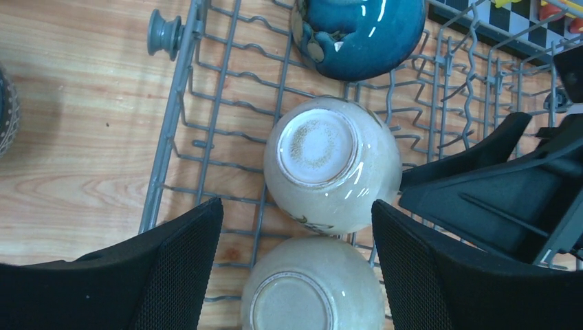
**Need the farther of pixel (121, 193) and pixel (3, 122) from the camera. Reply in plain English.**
Depth comparison of pixel (121, 193) and pixel (3, 122): the farther is pixel (121, 193).

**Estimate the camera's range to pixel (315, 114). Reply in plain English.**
The image puts pixel (315, 114) at a depth of 21.1 centimeters.

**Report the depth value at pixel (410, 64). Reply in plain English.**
The camera is separated from pixel (410, 64) by 35.2 centimeters.

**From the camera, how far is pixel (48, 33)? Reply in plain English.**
In this image, the depth of pixel (48, 33) is roughly 23.7 centimeters.

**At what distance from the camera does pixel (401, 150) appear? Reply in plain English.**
The depth of pixel (401, 150) is 33.8 centimeters.

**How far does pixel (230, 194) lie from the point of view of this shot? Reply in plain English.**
The camera is separated from pixel (230, 194) by 27.3 centimeters.

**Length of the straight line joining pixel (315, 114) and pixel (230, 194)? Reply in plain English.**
Going straight from pixel (315, 114) to pixel (230, 194) covers 11.5 centimeters.

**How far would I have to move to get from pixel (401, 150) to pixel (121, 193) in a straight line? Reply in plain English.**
In the real scene, pixel (401, 150) and pixel (121, 193) are separated by 28.4 centimeters, point to point.

